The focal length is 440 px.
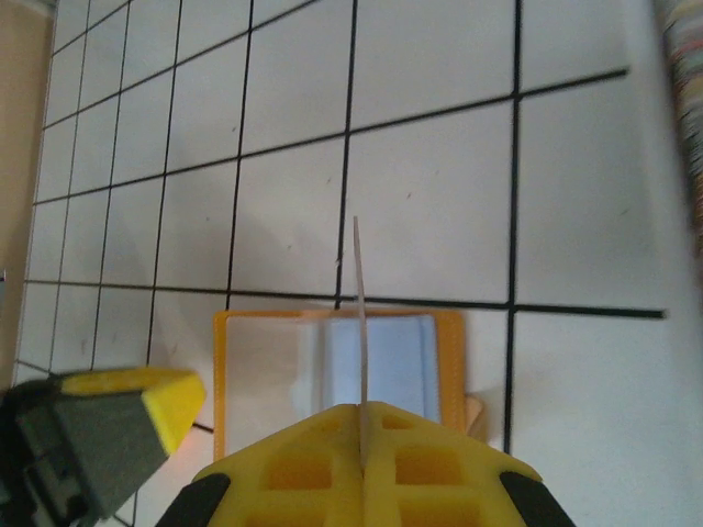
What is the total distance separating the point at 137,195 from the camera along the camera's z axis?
0.402m

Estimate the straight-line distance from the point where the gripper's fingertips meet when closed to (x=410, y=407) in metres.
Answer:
0.130

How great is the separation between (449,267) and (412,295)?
25mm

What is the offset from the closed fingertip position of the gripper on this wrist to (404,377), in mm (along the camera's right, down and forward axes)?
(25, 20, 124)

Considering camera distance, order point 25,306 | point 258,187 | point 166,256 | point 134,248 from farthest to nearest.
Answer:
point 25,306 > point 134,248 > point 166,256 > point 258,187

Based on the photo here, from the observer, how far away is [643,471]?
16.2 cm

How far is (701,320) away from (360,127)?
188 mm

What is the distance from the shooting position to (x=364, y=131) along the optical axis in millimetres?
255

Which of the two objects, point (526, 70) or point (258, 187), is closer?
point (526, 70)

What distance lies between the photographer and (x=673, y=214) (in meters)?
0.164

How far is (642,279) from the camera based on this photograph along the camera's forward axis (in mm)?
168

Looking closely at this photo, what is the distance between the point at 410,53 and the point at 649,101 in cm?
12.3

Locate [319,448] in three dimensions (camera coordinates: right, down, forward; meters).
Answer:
(-0.005, 0.030, 0.072)

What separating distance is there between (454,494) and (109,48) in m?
0.564

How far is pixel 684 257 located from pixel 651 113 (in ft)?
0.194

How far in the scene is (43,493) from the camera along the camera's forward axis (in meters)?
0.182

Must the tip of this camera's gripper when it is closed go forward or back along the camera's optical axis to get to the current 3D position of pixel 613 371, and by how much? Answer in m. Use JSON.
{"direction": "forward", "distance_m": 0.078}

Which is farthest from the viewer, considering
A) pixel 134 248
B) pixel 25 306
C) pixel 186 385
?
pixel 25 306

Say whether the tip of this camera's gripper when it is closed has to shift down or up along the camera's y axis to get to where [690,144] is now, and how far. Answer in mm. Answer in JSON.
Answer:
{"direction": "up", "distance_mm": 69}

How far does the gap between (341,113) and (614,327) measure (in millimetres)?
188

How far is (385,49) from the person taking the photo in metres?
0.252

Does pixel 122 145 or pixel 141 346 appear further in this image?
pixel 122 145

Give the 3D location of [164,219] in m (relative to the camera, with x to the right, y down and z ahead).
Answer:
(-0.161, -0.042, 0.372)

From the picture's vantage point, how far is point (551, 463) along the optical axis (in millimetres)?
181

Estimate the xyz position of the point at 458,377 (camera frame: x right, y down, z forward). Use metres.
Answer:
(0.050, 0.051, 0.202)

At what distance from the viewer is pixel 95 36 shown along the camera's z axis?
0.495m

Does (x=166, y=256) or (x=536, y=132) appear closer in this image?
(x=536, y=132)
